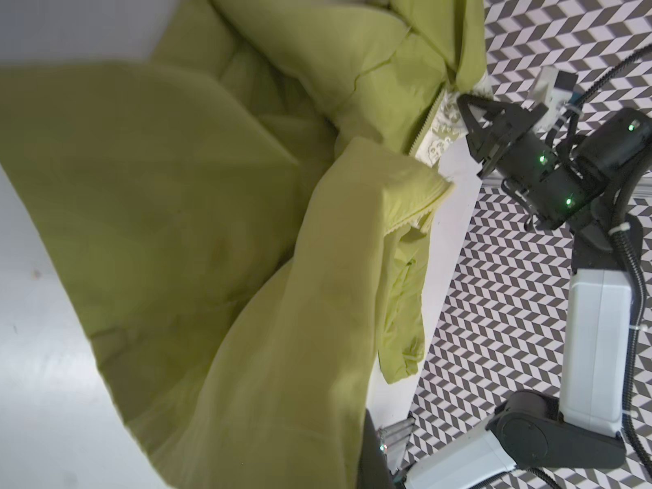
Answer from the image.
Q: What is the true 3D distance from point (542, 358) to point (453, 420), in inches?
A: 11.3 inches
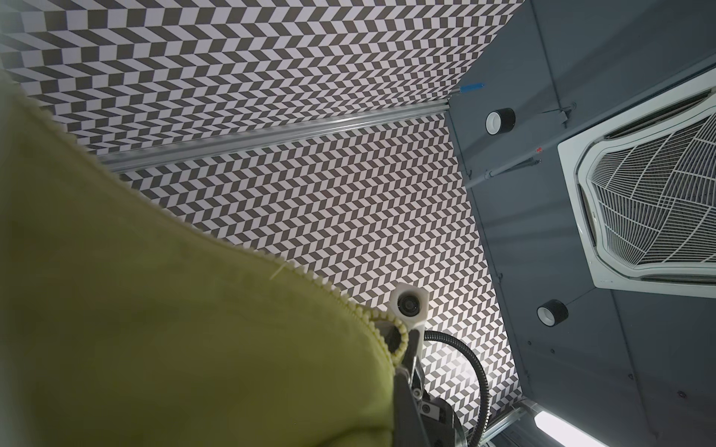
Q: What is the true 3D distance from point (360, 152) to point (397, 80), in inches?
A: 7.8 inches
